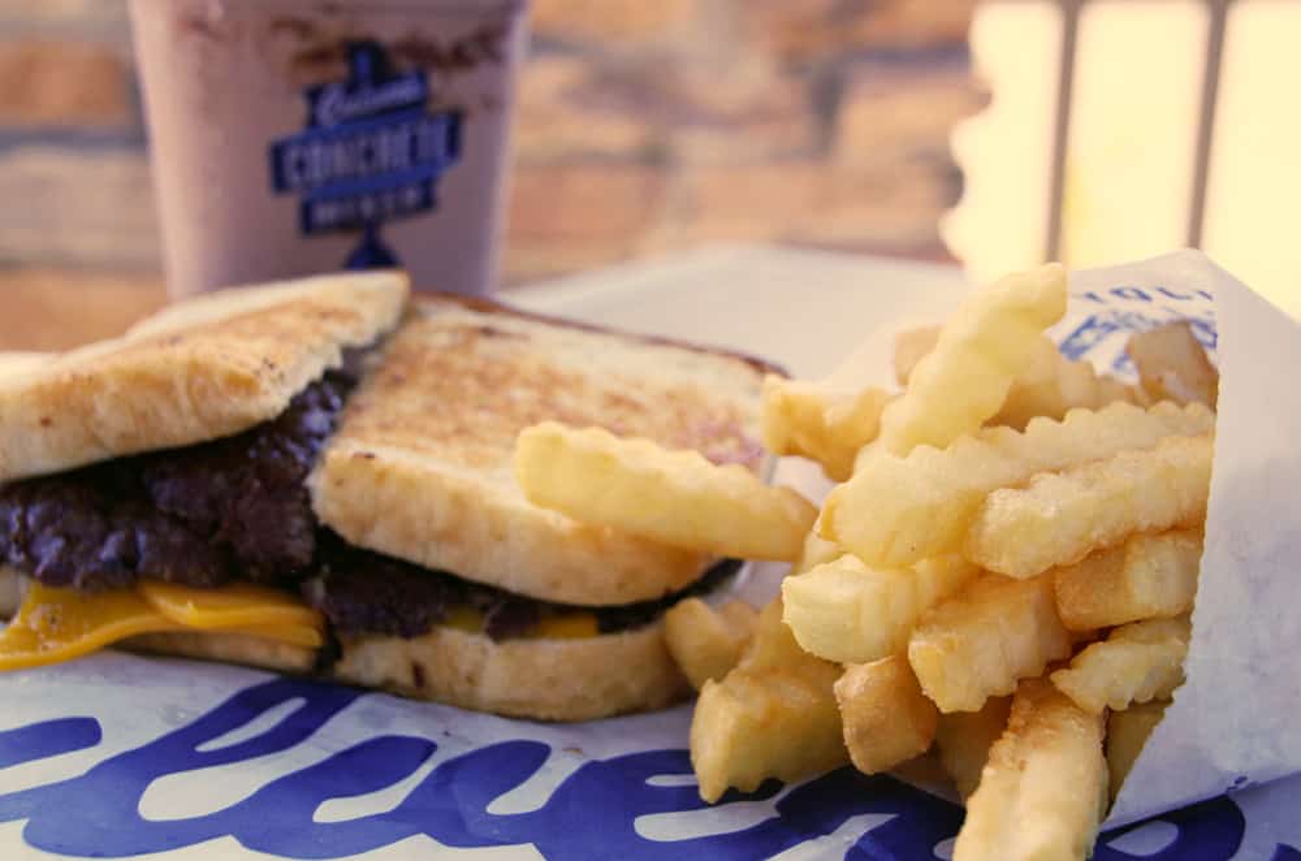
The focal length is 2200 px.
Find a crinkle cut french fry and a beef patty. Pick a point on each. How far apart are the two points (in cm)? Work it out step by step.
Crinkle cut french fry: pixel (979, 470), depth ≈ 33.9 cm
Beef patty: pixel (435, 595), depth ≈ 40.7 cm
Gap across the image ≈ 9.4 cm
Depth gap = 40.7 - 33.9 = 6.8 cm
Total distance = √(gap across the image² + depth gap²) = √(9.4² + 6.8²) = 11.6 cm
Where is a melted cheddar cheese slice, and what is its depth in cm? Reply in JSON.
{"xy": [228, 606], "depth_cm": 40.7}
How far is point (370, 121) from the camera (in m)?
0.56
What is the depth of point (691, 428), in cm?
45.2
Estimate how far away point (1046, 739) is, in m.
0.33
